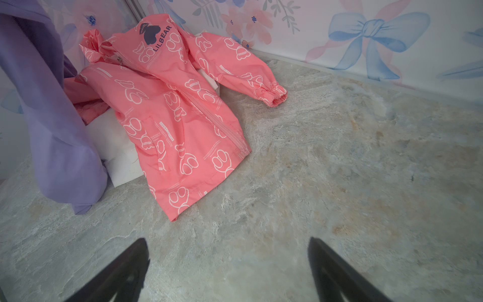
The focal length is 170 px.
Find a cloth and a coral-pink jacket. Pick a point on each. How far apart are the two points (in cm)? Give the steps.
Cloth: at (71, 175), depth ≈ 30.2 cm
Coral-pink jacket: at (183, 129), depth ≈ 33.2 cm
Difference in the image plane ≈ 20.9 cm
Depth difference = 33.2 - 30.2 = 3.0 cm
Straight-line distance = sqrt(difference in the image plane^2 + depth difference^2) = sqrt(20.9^2 + 3.0^2) = 21.1 cm
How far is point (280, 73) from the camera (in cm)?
40.3
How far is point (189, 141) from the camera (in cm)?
32.3
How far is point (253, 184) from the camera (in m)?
0.316
